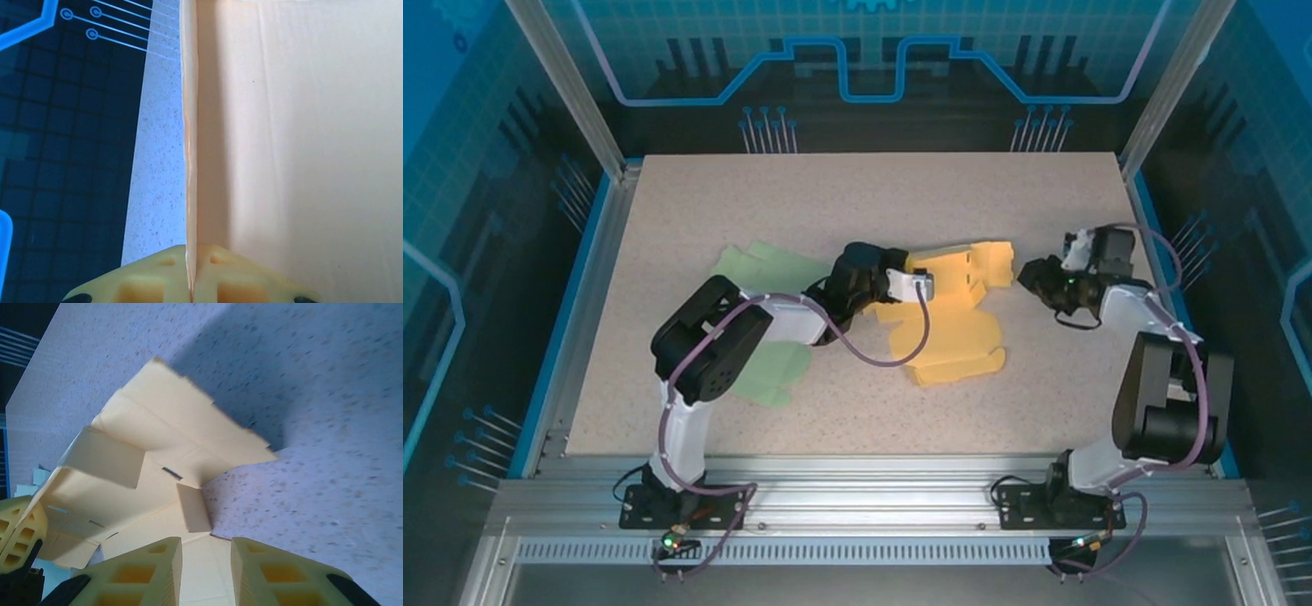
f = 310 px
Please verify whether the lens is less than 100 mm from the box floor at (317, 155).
no

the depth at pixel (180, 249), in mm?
85

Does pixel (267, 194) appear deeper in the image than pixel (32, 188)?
no

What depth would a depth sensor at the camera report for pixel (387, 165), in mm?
132

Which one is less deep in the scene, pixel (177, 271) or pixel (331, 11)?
pixel (177, 271)

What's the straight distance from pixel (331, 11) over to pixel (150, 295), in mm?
140

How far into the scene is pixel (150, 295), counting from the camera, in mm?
71

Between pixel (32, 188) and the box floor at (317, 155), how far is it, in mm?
371

